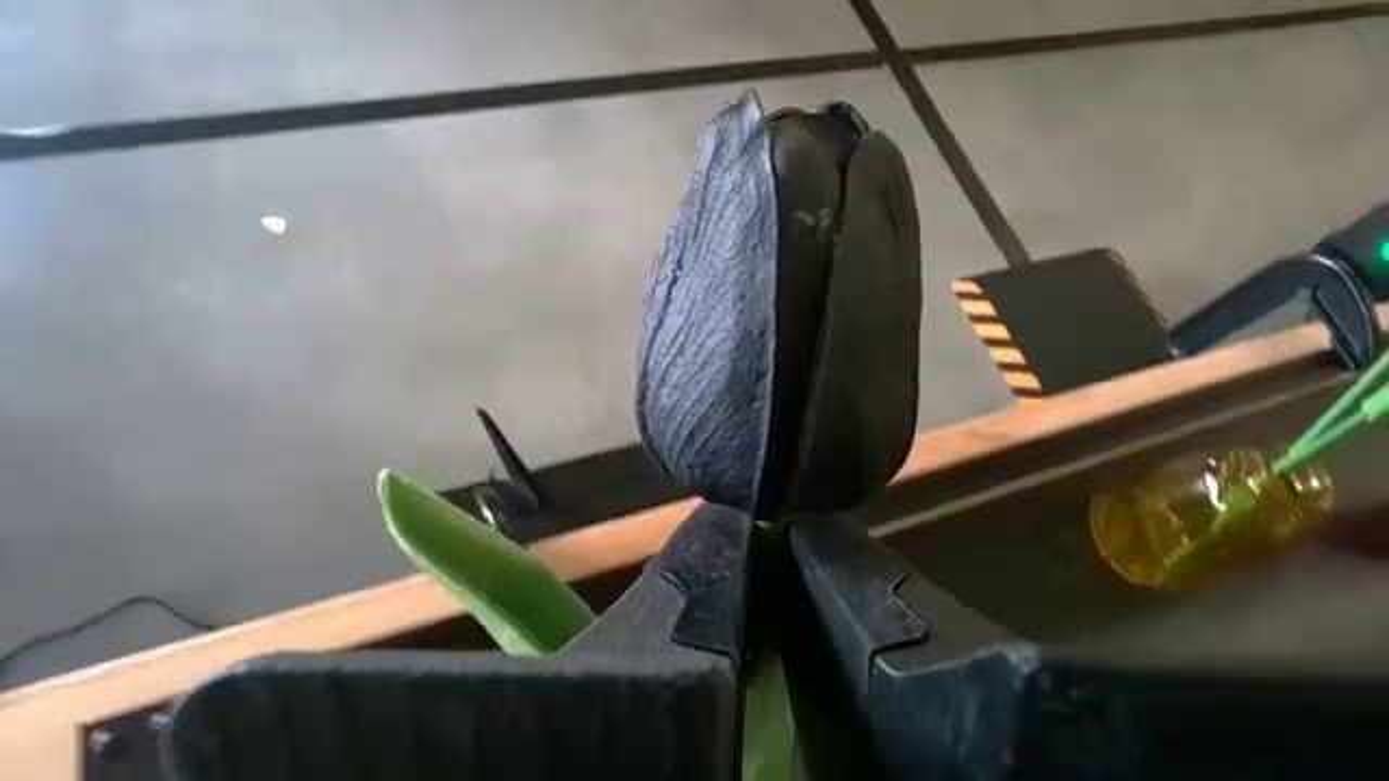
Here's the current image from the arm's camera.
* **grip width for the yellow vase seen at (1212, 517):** 6.2 cm
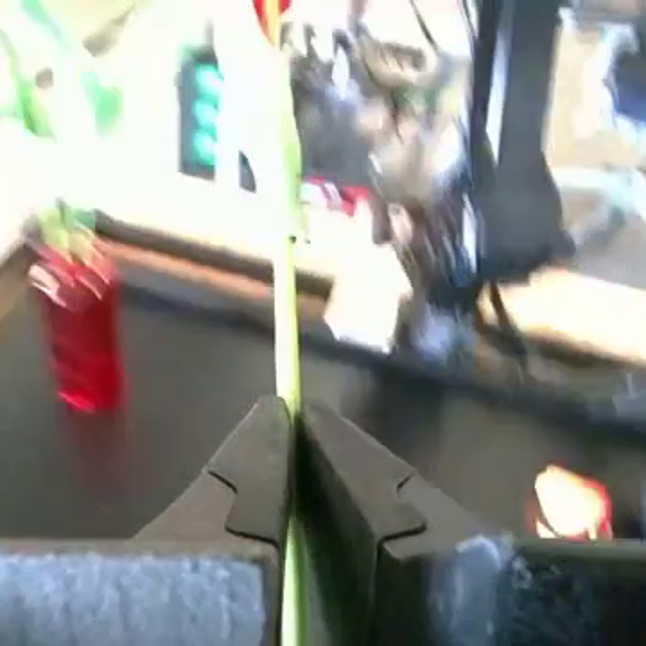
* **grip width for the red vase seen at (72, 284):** 4.6 cm
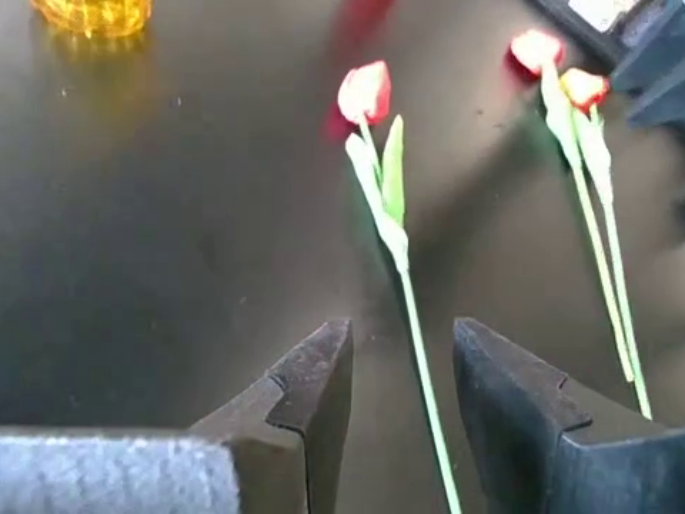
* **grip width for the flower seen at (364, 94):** 3.6 cm
